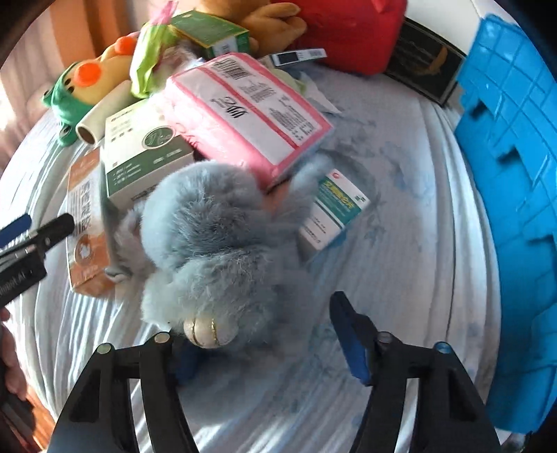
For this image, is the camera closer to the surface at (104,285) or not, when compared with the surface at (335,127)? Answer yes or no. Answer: Yes
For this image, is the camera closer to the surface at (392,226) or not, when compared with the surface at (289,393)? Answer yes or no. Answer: No
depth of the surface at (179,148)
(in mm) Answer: 132 millimeters
